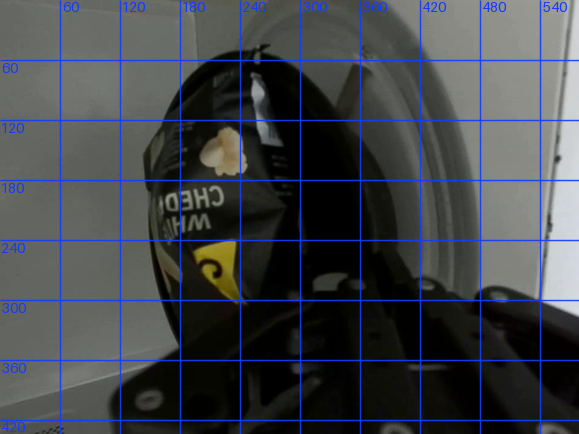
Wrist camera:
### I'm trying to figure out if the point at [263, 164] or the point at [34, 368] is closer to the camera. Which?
point at [263, 164]

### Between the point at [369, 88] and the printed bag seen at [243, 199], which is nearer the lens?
printed bag seen at [243, 199]

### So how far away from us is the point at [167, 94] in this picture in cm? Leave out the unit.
42.6

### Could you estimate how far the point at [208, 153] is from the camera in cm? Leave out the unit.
16.7

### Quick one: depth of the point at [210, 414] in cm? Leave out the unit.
8.6

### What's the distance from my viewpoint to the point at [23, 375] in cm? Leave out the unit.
39.4

